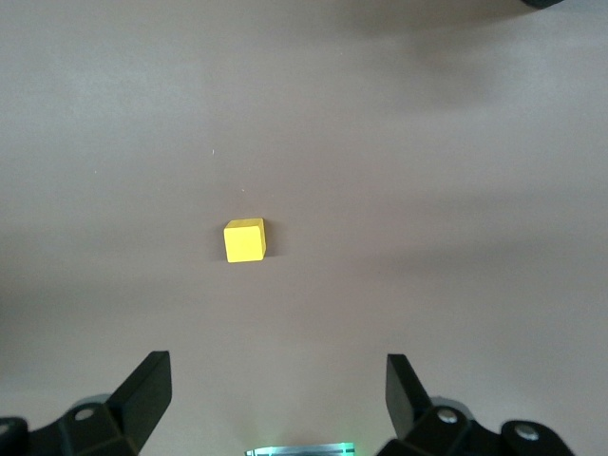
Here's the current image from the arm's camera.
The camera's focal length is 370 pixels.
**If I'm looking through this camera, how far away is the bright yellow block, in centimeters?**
49.5

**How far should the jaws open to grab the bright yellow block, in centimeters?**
5.3

